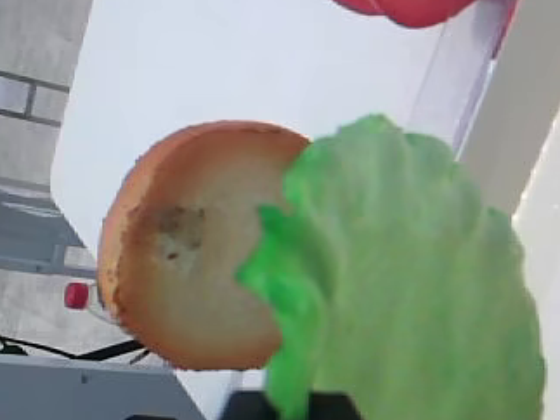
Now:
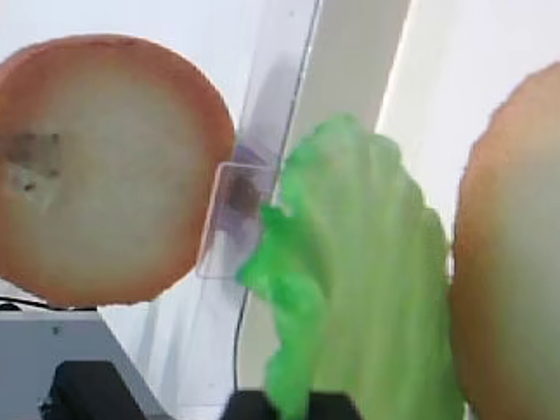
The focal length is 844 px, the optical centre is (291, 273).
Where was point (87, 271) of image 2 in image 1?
[210, 338]
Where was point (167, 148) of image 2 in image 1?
hidden
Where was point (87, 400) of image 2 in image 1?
out of view
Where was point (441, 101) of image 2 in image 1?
out of view
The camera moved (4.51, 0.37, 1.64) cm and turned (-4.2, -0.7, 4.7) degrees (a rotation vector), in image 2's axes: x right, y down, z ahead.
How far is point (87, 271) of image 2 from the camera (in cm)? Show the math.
Same point in image 1: (210, 338)
Lens distortion: small
Corrected for the turn = (210, 338) rotated by (4.2, 0.7, -4.7) degrees = (224, 282)
Disparity in x = 224 - 87 = 137 px
Pixels from centre = 224 - 291 = -67 px
Depth = (focal length * move right - pixels from centre * move ahead) / disparity = (844 * 4.51 - (-67) * 1.64) / 137 = (3806.44 - (-109.88)) / 137 = 3916.32 / 137 = 28.6 cm
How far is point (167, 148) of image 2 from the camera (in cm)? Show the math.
Same point in image 1: hidden, so can't triangulate
Estimated depth ≈ 28.8 cm
